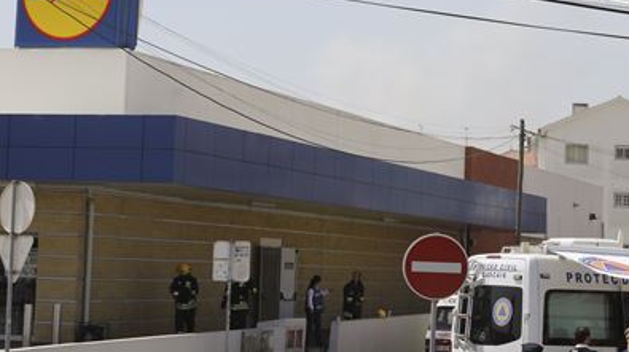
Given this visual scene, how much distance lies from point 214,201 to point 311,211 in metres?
5.81

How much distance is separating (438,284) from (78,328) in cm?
1134

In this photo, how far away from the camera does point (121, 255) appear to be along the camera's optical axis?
27.1 m

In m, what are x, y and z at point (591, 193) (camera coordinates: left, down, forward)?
(-12.07, 0.77, 61.59)

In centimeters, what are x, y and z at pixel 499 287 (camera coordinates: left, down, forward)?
(-252, 152, 1933)

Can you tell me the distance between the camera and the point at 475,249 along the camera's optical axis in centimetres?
4855

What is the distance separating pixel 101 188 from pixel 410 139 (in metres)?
16.9

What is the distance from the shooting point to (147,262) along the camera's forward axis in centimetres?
2798

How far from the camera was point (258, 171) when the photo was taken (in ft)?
91.1

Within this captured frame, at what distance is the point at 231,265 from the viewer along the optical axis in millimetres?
23417

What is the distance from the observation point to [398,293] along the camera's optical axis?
43.9m

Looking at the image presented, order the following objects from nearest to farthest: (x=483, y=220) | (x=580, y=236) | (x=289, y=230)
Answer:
(x=289, y=230)
(x=483, y=220)
(x=580, y=236)

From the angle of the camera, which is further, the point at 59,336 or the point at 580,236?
the point at 580,236

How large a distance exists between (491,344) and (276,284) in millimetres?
15592

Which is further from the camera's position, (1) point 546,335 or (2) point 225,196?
(2) point 225,196

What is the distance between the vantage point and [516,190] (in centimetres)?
4969

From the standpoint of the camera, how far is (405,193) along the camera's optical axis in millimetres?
35520

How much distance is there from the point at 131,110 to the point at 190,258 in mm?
3978

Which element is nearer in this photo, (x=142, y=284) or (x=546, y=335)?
(x=546, y=335)

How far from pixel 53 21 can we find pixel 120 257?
16.2ft

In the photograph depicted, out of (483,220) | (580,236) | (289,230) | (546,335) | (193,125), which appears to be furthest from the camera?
(580,236)

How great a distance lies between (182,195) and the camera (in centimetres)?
2882

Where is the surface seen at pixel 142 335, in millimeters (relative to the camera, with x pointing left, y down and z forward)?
(3351, 3102, 27901)
